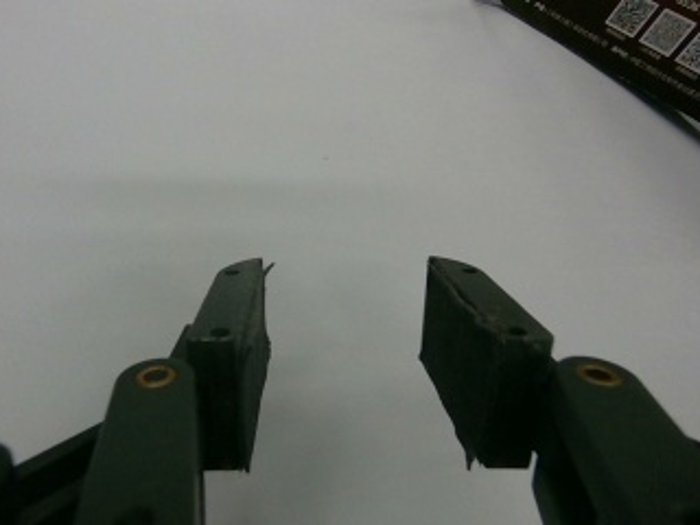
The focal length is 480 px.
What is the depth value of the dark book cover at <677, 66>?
roughly 24.7 cm
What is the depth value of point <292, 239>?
roughly 14.7 cm
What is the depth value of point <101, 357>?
roughly 11.4 cm
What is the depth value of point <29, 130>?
roughly 14.2 cm
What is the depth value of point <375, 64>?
roughly 21.0 cm
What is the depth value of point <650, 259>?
roughly 19.2 cm
